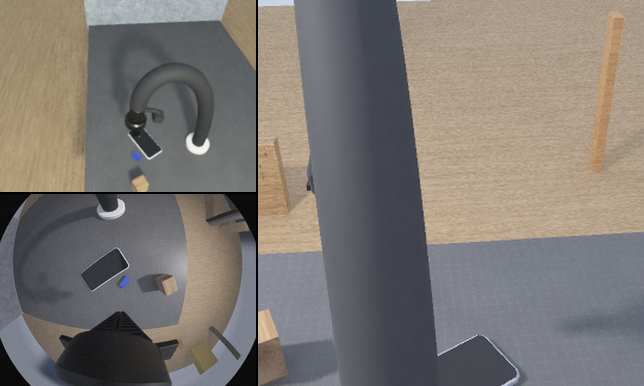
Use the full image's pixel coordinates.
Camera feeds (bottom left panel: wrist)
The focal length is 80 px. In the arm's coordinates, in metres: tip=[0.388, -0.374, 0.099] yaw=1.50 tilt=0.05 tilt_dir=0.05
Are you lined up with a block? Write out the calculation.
Block: pixel (124, 282)
Going straight down, the gripper lands at: (124, 288)
Gap right in the image ≈ 0.003 m
Gap up in the image ≈ 0.018 m
Image right, in the arm's axes = (cos(yaw), sin(yaw)) = (cos(1.50), sin(1.50)) = (0.071, 0.997)
Image up, in the arm's axes = (-sin(yaw), cos(yaw)) = (-0.997, 0.071)
Move = gap right × image right + gap up × image up = 0.003 × (0.071, 0.997) + 0.018 × (-0.997, 0.071) = (-0.018, 0.004) m
New position = tip + move = (0.388, -0.374) + (-0.018, 0.004) = (0.370, -0.370) m
Distance to move = √((-0.018)² + 0.004²) = 0.018 m
Lined up (within 0.02 m)? 0.018 < 0.02, so yes
